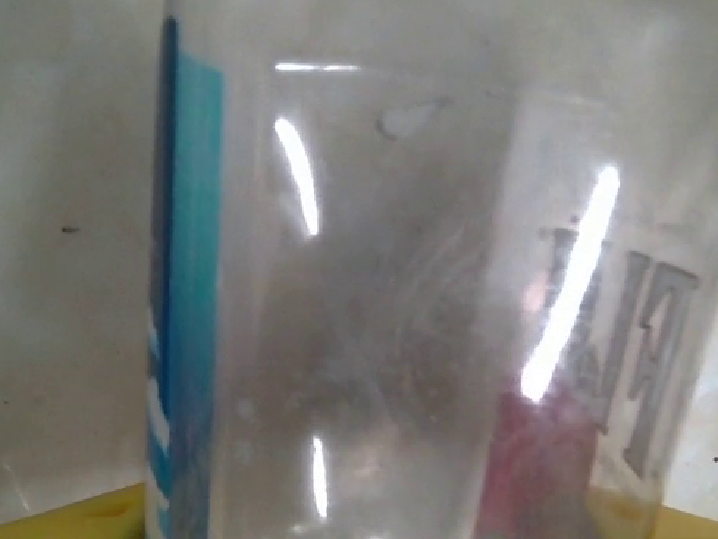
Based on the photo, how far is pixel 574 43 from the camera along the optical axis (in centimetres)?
9.3

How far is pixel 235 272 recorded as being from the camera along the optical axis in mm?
87

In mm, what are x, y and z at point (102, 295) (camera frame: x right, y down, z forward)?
(-42, 4, 95)

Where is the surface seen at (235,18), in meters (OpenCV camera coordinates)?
(-0.018, -0.036, 0.086)

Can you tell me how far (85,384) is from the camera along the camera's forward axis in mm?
98

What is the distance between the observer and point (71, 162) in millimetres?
90

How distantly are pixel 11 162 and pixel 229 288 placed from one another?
3.9 cm

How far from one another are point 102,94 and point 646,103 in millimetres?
85

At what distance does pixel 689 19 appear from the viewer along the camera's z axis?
93 millimetres

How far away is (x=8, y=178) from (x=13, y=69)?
1.6cm

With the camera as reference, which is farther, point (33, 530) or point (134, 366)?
point (134, 366)

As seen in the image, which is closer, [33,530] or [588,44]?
[33,530]

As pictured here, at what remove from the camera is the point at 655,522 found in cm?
7.4

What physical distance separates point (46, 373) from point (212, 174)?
0.150 ft

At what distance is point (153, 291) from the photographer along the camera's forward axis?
93 millimetres

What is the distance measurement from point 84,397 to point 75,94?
0.049 metres

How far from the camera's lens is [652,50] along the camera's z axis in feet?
0.308

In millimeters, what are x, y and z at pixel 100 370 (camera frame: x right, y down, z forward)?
(-44, 17, 97)

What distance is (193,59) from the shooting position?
0.085 meters

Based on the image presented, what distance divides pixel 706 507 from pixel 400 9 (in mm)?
114
